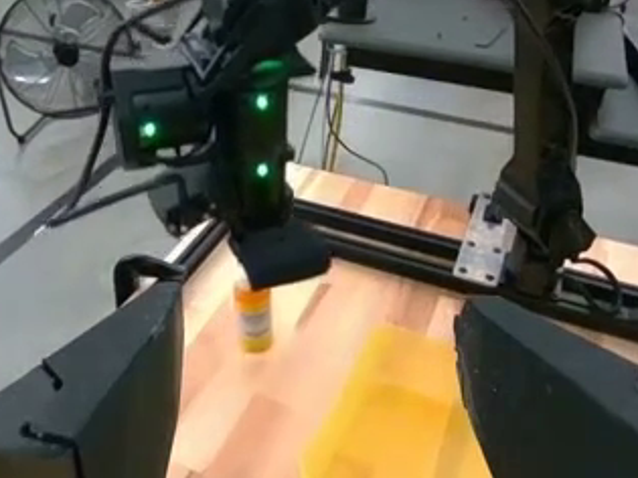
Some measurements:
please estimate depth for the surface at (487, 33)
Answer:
104.5 centimeters.
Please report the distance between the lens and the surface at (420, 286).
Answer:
Depth: 77.1 centimeters.
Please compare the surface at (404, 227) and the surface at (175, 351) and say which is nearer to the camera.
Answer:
Going with the surface at (175, 351).
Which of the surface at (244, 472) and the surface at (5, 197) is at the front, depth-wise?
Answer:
Should be the surface at (244, 472).
